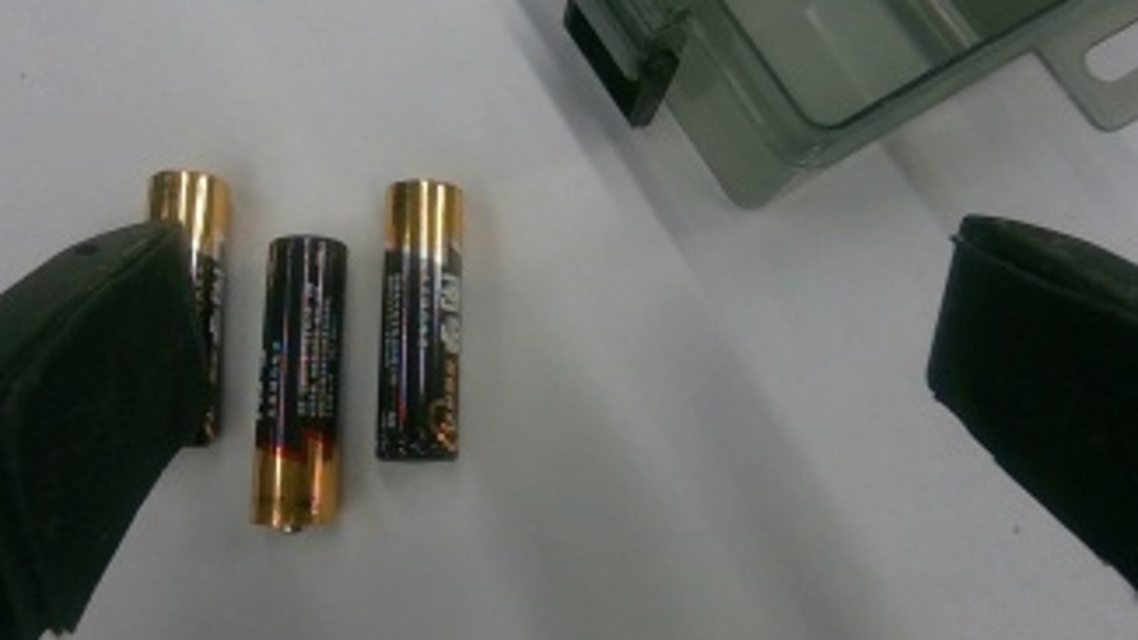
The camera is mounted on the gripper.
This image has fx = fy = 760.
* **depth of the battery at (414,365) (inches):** 5.1
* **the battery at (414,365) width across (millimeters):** 13
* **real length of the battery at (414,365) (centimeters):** 4.9
